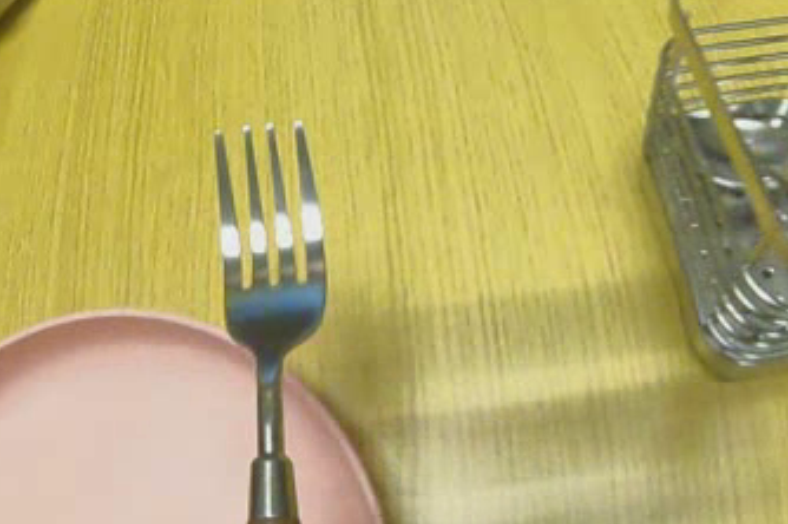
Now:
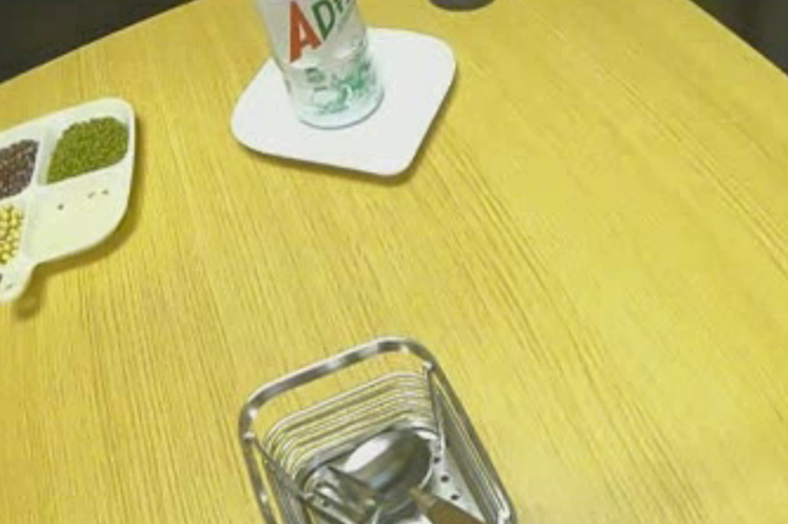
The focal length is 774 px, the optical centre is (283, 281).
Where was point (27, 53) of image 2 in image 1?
out of view
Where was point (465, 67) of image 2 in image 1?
out of view
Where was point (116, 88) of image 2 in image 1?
out of view
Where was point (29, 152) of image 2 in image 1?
out of view
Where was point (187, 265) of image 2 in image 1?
out of view
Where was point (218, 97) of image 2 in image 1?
out of view
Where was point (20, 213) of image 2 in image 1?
out of view
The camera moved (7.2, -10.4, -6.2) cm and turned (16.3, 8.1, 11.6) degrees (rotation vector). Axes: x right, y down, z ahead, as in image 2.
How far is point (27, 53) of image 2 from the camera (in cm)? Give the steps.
Match in image 1: out of view, so can't triangulate
Depth: about 67.0 cm
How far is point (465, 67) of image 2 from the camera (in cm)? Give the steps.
Match in image 1: out of view, so can't triangulate
Depth: about 49.9 cm
